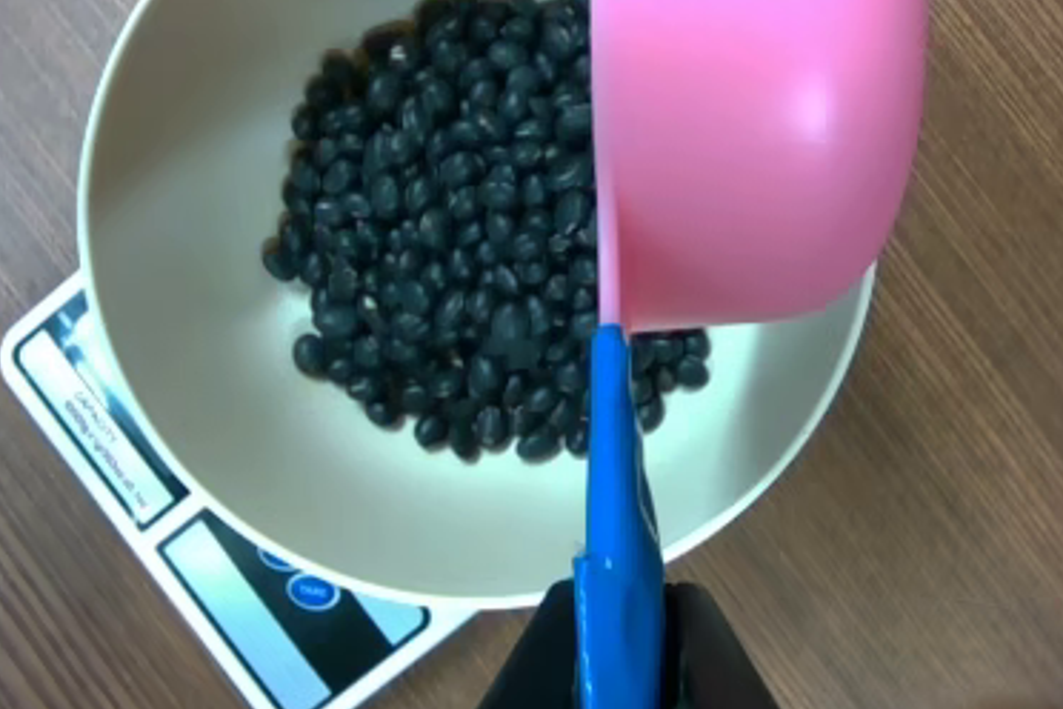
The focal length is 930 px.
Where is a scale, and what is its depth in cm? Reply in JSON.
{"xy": [310, 644], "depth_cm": 26.9}
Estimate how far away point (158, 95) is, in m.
0.205
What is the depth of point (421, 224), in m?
0.232
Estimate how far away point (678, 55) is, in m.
0.104
